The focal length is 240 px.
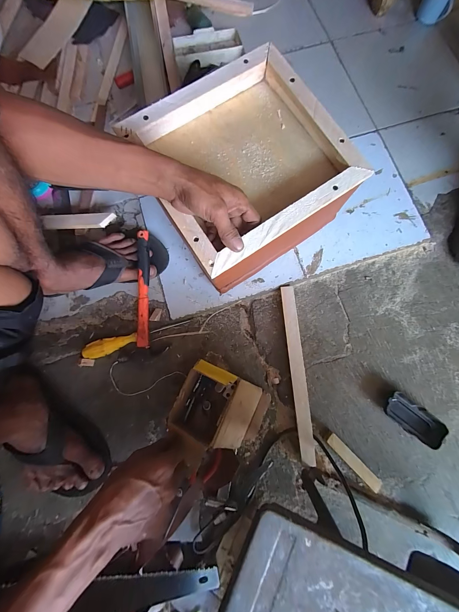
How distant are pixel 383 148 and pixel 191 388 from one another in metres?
0.706

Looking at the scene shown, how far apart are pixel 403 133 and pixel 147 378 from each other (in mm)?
831

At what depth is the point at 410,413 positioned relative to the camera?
0.465 meters

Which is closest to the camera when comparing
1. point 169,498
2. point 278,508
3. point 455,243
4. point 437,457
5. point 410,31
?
point 278,508

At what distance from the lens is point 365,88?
1.917 feet

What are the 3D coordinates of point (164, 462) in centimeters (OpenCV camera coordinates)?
(-8.2, 20.2, 33.8)

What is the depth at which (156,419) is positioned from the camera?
1.618 ft

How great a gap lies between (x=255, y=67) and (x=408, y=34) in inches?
25.17

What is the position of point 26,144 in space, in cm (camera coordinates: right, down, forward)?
(-21.5, -17.4, 25.9)

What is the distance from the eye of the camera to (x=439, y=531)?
1.405 feet

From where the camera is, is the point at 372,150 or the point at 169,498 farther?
the point at 372,150

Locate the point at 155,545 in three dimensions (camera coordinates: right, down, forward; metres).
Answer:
(-0.121, 0.392, 0.439)

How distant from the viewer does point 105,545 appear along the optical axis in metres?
0.289

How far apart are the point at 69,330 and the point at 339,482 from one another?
0.586 metres

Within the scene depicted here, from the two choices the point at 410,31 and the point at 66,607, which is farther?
the point at 410,31

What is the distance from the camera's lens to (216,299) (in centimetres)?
51.4

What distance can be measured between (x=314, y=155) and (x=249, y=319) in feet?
1.067

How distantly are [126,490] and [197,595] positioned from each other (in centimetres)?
28.3

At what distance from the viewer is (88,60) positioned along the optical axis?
1.928 ft

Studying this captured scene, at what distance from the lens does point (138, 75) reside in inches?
23.30

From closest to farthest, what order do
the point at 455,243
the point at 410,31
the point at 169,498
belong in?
1. the point at 169,498
2. the point at 455,243
3. the point at 410,31

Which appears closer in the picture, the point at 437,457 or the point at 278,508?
the point at 278,508

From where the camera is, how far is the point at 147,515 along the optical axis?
1.017 ft
